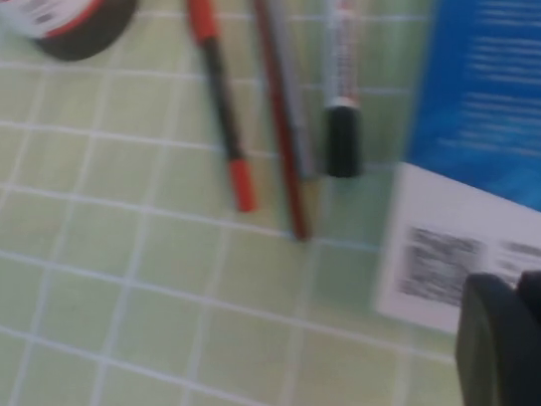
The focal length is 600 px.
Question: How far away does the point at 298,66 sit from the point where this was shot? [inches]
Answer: 12.6

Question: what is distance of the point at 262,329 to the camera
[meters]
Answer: 0.281

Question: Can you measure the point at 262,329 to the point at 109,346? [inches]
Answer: 3.2

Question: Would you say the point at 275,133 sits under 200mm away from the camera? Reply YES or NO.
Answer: NO

